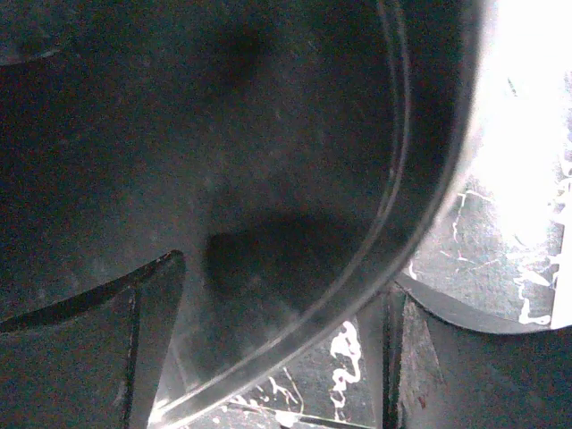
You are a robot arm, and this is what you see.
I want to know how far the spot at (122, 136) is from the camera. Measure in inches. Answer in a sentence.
The camera sees the spot at (122, 136) at a depth of 6.4 inches.
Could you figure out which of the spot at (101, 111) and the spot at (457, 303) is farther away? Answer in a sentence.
Of the two, the spot at (101, 111) and the spot at (457, 303), the farther is the spot at (101, 111).
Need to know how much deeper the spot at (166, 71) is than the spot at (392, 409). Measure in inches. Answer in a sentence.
Compared with the spot at (392, 409), the spot at (166, 71) is farther from the lens by 2.1 inches.
